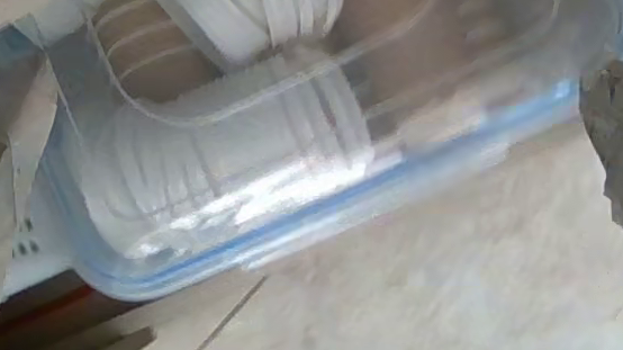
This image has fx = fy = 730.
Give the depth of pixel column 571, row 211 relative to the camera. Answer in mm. Looks like 642 millimetres.
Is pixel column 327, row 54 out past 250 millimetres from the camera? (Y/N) Y
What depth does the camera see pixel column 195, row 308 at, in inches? I'd say 27.3 inches.
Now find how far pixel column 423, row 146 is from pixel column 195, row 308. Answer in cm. Approximately 40.7 centimetres.
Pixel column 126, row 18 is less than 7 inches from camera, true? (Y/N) N
